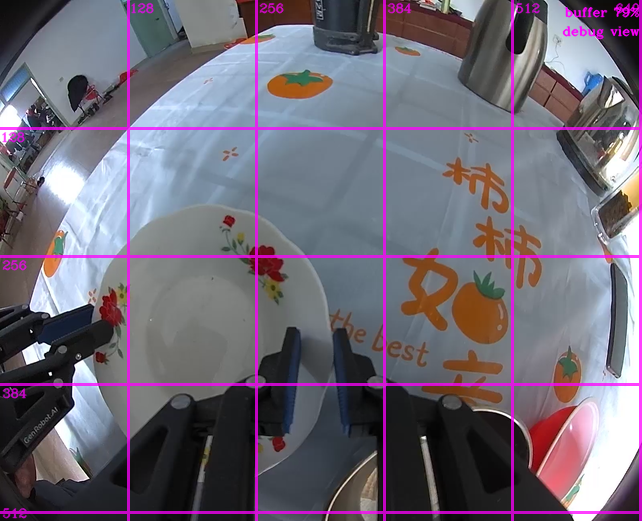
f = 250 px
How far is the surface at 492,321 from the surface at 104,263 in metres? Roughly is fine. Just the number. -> 0.38
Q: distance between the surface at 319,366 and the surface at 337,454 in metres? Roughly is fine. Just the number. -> 0.08
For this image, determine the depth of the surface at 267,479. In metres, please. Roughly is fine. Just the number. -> 0.13
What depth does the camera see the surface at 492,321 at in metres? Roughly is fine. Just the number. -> 0.15
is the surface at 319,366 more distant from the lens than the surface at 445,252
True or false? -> false
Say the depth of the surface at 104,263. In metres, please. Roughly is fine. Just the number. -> 0.20
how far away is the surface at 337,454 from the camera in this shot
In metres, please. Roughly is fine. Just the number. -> 0.13
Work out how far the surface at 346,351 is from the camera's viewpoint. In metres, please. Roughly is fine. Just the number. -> 0.10
